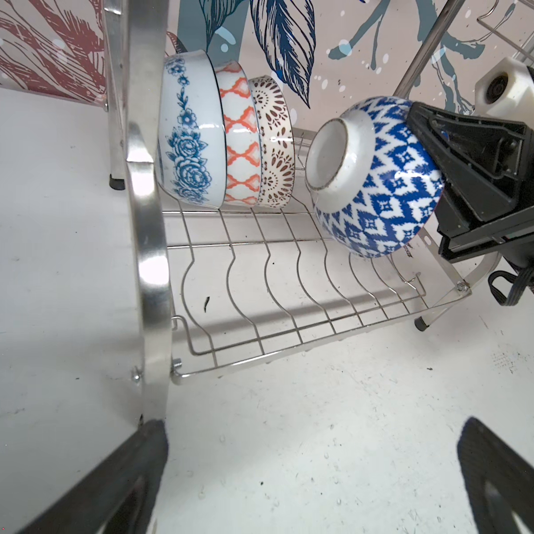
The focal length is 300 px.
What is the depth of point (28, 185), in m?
0.270
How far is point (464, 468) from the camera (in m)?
0.092
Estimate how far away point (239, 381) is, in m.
0.248
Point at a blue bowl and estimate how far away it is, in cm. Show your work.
Position in the image: (385, 185)
Opposite edges: (345, 111), (400, 248)
Size in the image = √((400 − 345)² + (248 − 111)²) = 148 px
Physical size ≈ 9.7 cm
Depth = focal length × physical size / size in the image = 300 × 9.7 / 148 = 19.7 cm
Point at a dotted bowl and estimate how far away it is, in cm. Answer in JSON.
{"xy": [277, 148], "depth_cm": 24.6}
